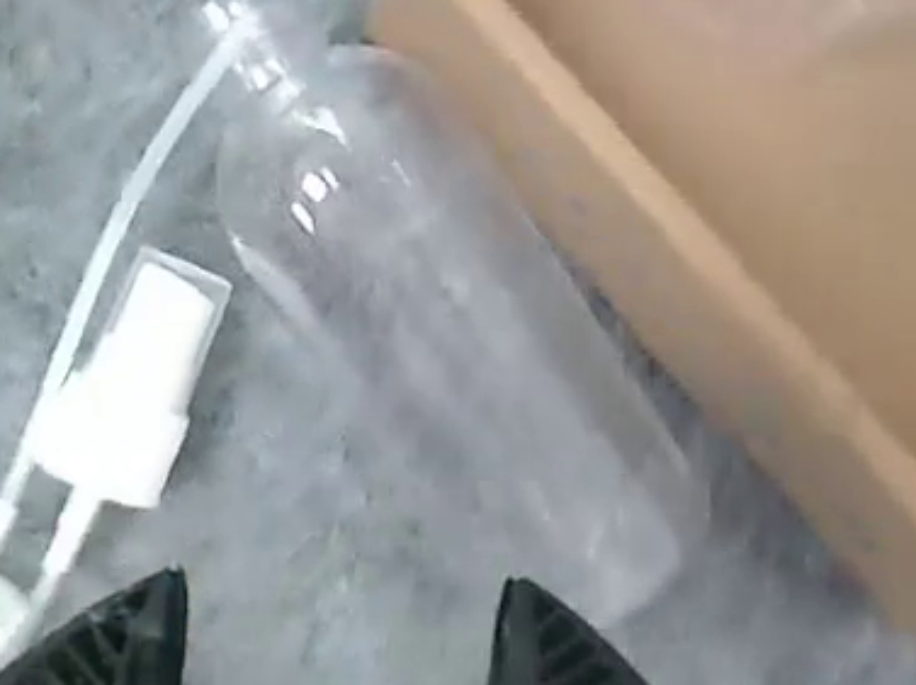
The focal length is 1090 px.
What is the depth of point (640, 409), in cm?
21.6
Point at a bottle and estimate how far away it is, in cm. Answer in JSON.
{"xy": [370, 217], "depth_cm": 20.9}
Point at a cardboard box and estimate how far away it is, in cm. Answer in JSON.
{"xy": [781, 137], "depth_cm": 21.5}
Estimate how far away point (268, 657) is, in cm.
21.3
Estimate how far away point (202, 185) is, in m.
0.206
